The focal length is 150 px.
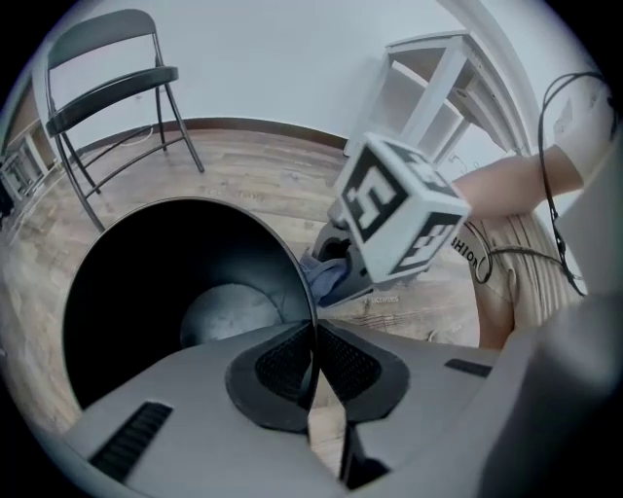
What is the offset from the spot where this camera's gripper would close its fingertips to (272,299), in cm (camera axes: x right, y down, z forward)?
(-5.3, 0.3, 4.7)

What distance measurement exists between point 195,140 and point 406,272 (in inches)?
46.20

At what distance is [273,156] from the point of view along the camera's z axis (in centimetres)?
67.6

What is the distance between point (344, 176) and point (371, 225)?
0.05 meters

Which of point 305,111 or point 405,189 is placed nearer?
point 405,189

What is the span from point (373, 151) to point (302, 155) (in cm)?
83.3

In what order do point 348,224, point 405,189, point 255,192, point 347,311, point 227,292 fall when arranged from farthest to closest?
point 255,192 → point 347,311 → point 227,292 → point 348,224 → point 405,189

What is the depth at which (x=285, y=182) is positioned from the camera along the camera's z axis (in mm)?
573

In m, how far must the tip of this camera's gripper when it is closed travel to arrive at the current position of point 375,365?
0.06

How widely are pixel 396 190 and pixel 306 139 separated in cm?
113.1

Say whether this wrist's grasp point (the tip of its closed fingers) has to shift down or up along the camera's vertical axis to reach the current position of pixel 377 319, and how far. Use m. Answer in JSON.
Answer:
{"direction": "down", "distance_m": 0.139}

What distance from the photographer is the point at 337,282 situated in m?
0.17

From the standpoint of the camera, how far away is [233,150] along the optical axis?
2.088ft

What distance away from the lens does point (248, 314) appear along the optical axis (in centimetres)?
15.3

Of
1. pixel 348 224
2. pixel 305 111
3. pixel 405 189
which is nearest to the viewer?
pixel 405 189

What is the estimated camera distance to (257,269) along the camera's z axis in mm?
151

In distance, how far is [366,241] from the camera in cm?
10.0

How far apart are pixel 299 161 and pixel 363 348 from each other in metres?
0.82

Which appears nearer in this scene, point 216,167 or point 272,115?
point 216,167

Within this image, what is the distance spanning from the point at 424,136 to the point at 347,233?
1.37m

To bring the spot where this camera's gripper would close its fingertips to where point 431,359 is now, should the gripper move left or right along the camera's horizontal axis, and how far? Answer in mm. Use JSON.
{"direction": "right", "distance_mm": 41}

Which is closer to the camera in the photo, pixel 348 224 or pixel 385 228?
pixel 385 228

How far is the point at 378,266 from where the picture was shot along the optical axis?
0.302 feet

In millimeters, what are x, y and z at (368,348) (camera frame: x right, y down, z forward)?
(28, 49, 61)

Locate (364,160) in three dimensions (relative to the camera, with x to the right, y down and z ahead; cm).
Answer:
(3.5, -5.9, 8.6)

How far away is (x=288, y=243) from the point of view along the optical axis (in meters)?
0.42

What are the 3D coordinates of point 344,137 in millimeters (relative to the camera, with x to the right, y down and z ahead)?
(232, -807, 909)
